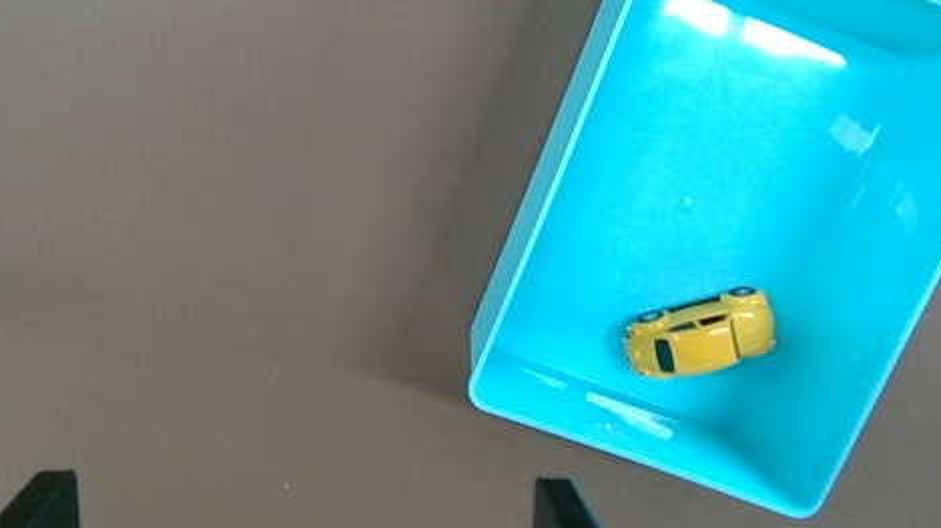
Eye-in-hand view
Which way is the yellow beetle car from the fingertips, left or right, and how far (centimetres)?
That's 24.9 centimetres right.
How far ahead of the fingertips is the yellow beetle car, measured along the gripper's pointing direction (centimetres)?
Approx. 36.6 centimetres.
